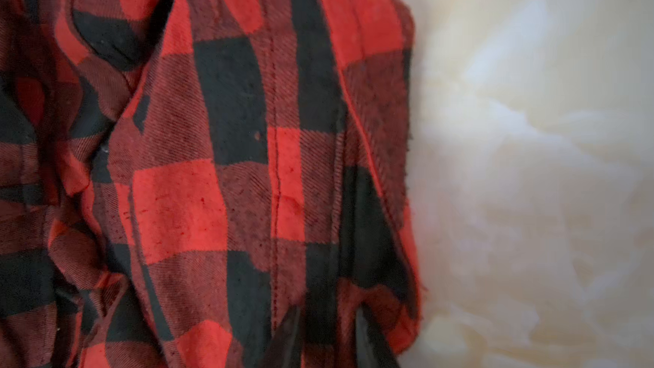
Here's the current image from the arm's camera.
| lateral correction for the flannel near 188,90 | left by 5.5 centimetres |
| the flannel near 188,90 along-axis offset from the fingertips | 4.6 centimetres |
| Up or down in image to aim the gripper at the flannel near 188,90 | up |
